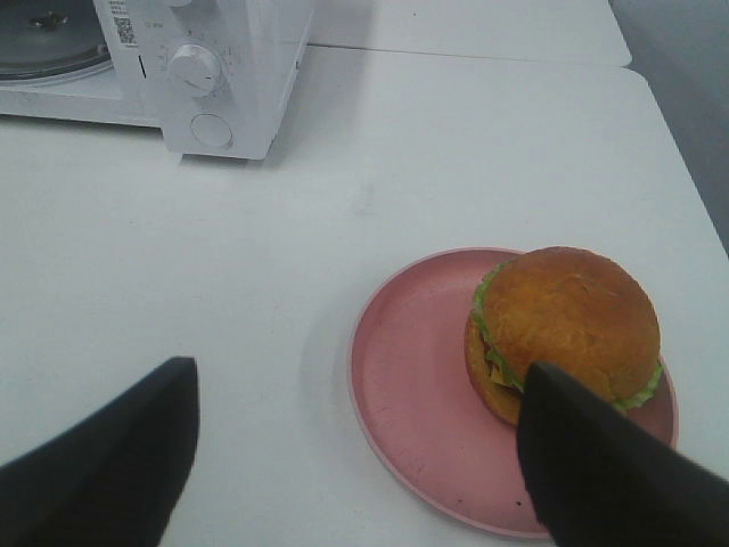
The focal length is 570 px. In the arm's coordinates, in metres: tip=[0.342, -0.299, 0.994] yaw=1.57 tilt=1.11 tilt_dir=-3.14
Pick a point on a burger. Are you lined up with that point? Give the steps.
Burger: at (566, 332)
Going straight down, the gripper lands: below the image
Gap right in the image ≈ 0.111 m
Gap up in the image ≈ 0.117 m
Image right, in the arm's axes = (cos(yaw), sin(yaw)) = (cos(1.57), sin(1.57)) = (0.001, 1.000)
Image up, in the arm's axes = (-sin(yaw), cos(yaw)) = (-1.000, 0.001)
Move = gap right × image right + gap up × image up = 0.111 × (0.001, 1.000) + 0.117 × (-1.000, 0.001) = (-0.117, 0.111) m
New position = tip + move = (0.342, -0.299) + (-0.117, 0.111) = (0.225, -0.188) m
Length of the move = √((-0.117)² + 0.111²) = 0.161 m
Lined up (within 0.02 m)? 0.161 ≥ 0.02, so no
